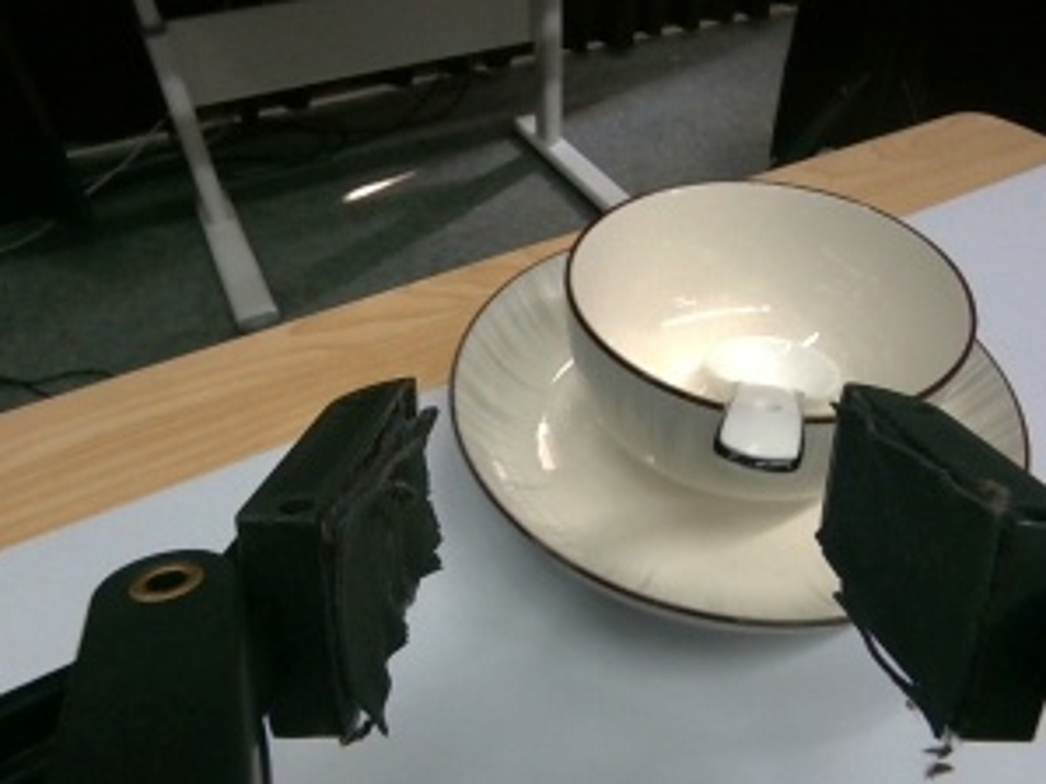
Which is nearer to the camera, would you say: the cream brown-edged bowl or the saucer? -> saucer
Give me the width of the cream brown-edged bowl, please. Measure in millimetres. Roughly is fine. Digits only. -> 105
